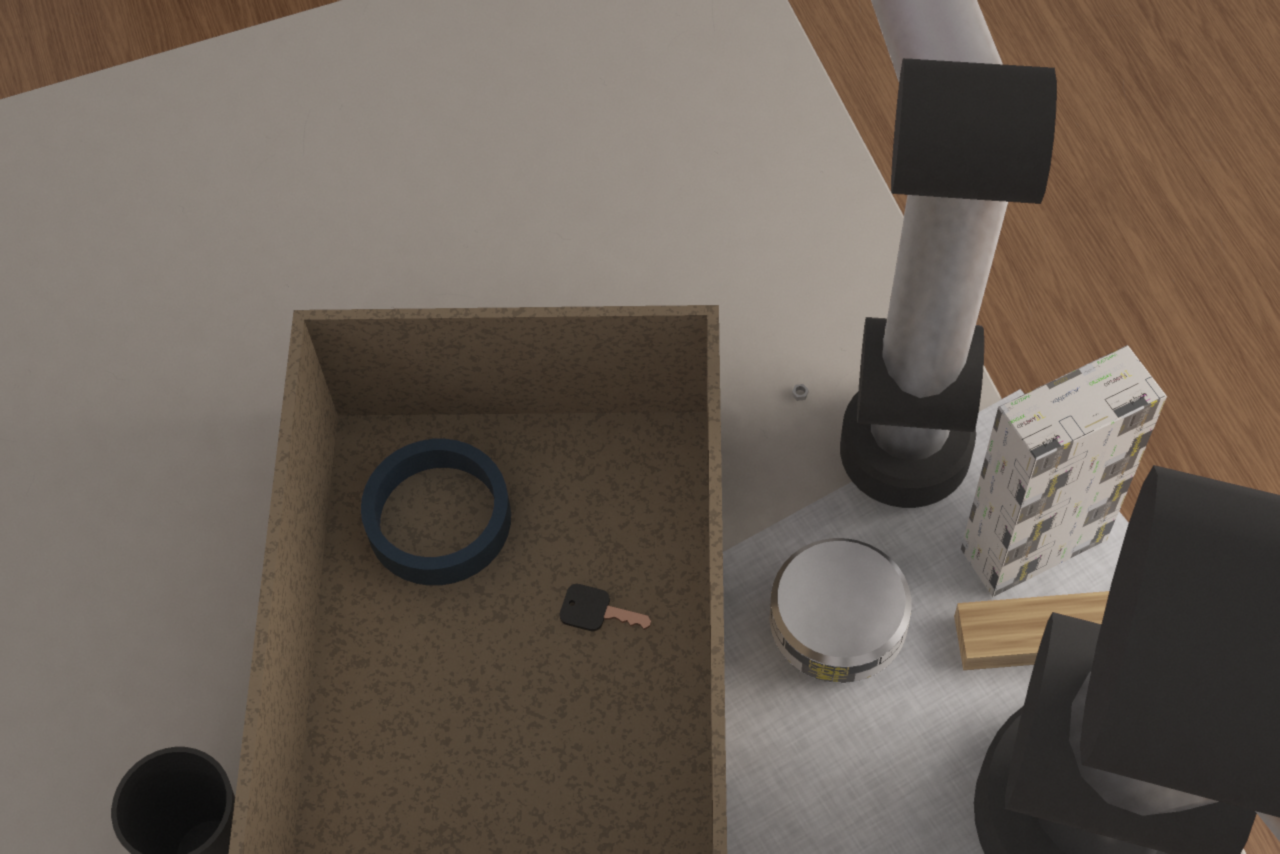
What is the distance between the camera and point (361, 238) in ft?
4.31

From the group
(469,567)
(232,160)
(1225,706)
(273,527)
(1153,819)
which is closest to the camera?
(1225,706)

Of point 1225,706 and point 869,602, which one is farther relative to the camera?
point 869,602

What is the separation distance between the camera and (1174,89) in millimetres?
2400

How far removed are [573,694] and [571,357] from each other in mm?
210

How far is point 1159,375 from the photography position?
2191 mm

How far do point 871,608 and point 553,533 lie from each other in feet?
0.69

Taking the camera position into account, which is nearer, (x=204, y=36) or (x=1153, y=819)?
(x=1153, y=819)

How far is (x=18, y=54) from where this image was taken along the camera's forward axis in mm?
2497

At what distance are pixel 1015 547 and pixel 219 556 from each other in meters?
0.50

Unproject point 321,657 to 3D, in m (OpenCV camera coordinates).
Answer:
(-0.197, 0.143, 1.153)

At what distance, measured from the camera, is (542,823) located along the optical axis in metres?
1.10

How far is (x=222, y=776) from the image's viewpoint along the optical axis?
1.02 m

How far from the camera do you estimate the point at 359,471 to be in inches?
47.90

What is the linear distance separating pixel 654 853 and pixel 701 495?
236 mm

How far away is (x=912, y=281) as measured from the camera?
985 mm

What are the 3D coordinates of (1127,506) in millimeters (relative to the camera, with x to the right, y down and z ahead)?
(551, 90, 2107)
